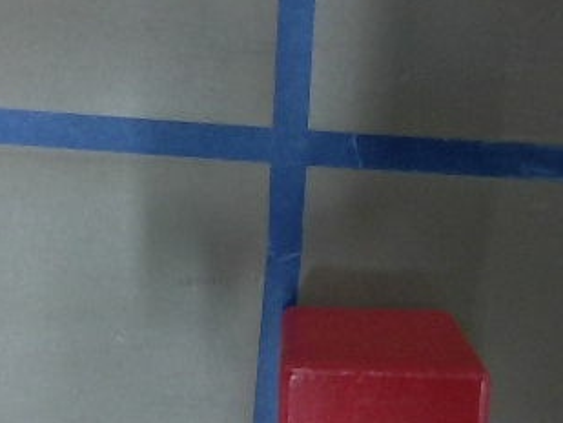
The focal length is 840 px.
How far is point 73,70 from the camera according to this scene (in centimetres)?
21.1

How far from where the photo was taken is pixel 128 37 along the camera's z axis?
209mm

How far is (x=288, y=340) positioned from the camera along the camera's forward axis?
0.646ft

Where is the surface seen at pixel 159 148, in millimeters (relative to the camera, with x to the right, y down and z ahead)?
(-31, -16, 214)

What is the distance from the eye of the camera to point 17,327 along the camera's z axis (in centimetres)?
22.2

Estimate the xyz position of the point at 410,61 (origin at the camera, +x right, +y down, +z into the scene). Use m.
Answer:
(0.032, -0.037, 0.211)

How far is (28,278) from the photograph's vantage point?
0.220 metres

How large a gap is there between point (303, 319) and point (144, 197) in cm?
5.1

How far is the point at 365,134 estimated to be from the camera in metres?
0.214

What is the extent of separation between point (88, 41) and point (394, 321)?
0.339 ft

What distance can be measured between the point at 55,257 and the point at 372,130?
8.8cm

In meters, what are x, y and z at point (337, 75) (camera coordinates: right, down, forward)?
(0.014, -0.034, 0.212)

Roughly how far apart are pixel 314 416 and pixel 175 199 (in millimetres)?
70

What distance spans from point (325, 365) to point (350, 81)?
2.90 inches

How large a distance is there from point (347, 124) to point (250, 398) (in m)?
0.077

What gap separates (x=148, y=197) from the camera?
0.710 feet

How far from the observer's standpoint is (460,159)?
0.708 ft

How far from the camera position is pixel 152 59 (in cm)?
21.0
